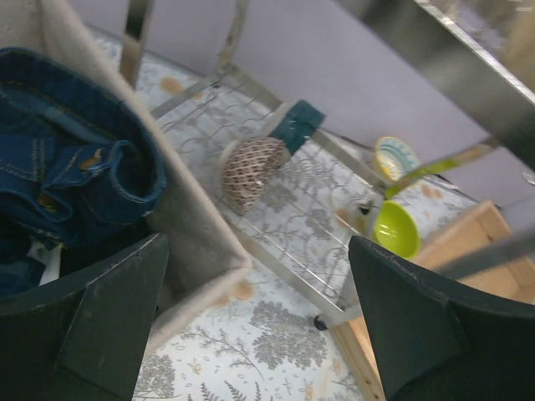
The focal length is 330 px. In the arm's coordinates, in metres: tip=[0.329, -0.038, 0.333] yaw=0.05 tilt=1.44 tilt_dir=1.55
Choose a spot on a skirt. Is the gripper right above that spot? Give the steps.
Skirt: pixel (58, 167)
Going straight down, the gripper lands at: (177, 307)
Error right in the image ≈ -0.109 m
Error up in the image ≈ 0.094 m
Image right, in the arm's axes = (cos(yaw), sin(yaw)) = (cos(0.05), sin(0.05)) = (0.999, 0.050)
Image up, in the arm's axes = (-sin(yaw), cos(yaw)) = (-0.050, 0.999)
Move = error right × image right + error up × image up = -0.109 × (0.999, 0.050) + 0.094 × (-0.050, 0.999) = (-0.114, 0.088) m
Target = tip + move = (0.329, -0.038) + (-0.114, 0.088) = (0.215, 0.050) m
Length of the move = √((-0.114)² + 0.088²) = 0.144 m
Lined up (within 0.02 m)? 0.144 ≥ 0.02, so no
